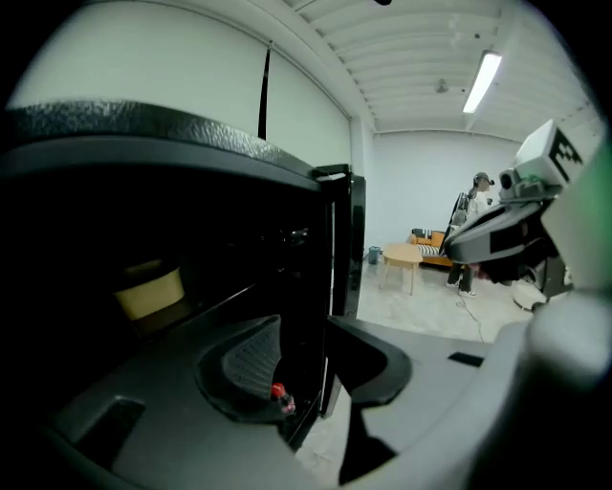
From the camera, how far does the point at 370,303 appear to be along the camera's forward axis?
150.8 cm

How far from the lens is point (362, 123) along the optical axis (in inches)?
80.70

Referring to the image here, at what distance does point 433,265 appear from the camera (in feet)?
8.012

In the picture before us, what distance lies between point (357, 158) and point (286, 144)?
5.442 feet

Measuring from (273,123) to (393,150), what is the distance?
2.957 meters

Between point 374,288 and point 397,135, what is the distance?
329.2 cm

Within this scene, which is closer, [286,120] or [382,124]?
[286,120]

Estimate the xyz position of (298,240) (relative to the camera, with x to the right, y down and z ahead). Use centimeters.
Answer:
(-1.4, -0.8, 25.1)

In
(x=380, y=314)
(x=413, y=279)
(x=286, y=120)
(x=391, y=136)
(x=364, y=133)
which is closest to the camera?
(x=286, y=120)

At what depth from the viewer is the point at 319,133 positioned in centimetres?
145.0

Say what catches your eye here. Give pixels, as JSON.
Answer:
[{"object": "yellow tub", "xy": [148, 290]}]

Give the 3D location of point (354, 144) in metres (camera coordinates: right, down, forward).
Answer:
(0.830, -1.776, 2.169)

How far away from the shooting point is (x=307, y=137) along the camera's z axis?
1.292 metres

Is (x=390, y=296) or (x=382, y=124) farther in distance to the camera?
(x=382, y=124)

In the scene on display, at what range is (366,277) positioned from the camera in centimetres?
217.4

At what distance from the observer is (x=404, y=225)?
287.2cm

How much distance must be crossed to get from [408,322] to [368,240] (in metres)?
1.859

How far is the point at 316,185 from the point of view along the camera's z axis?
7.49 inches
